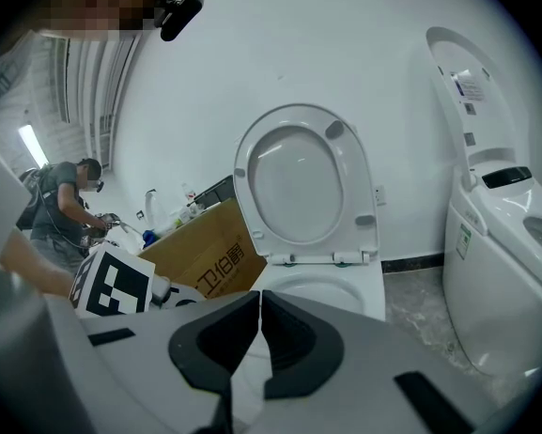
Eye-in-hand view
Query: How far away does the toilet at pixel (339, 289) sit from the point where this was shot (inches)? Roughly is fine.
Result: 14
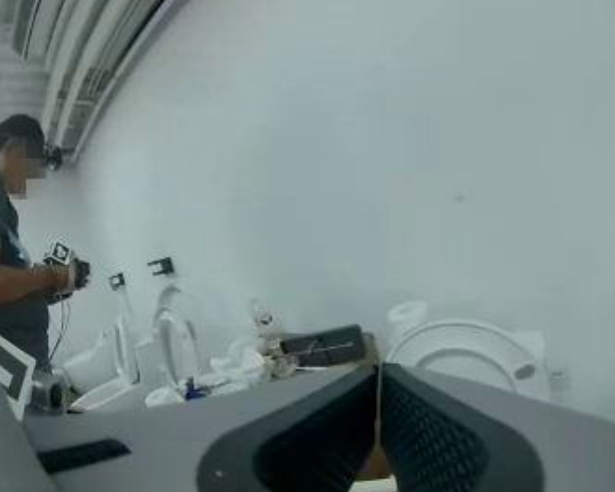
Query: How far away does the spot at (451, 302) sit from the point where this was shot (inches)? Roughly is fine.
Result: 30
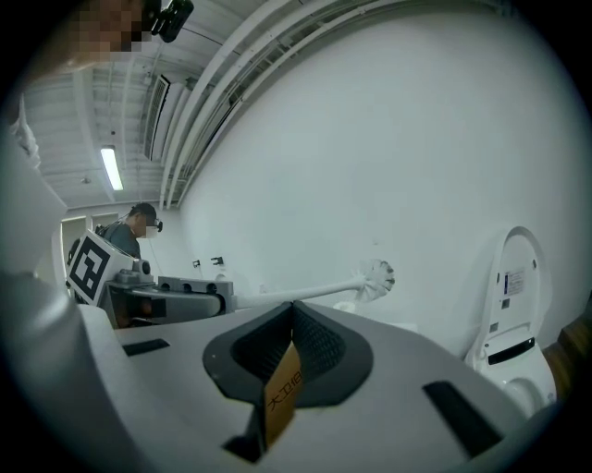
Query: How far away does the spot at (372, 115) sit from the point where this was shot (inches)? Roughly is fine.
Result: 22
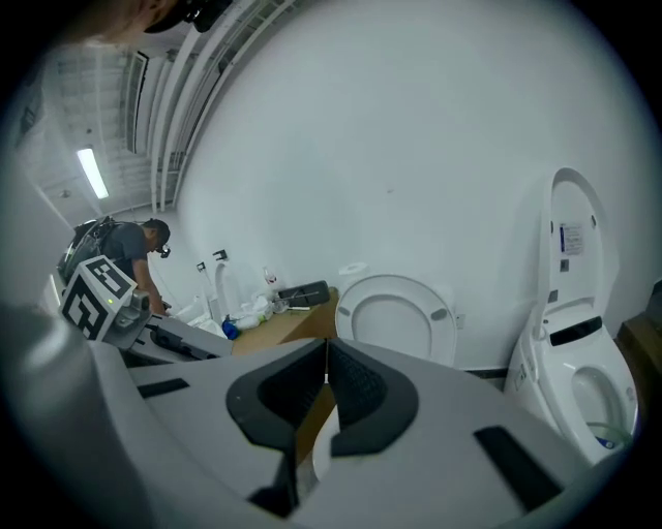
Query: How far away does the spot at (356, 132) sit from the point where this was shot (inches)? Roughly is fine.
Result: 22
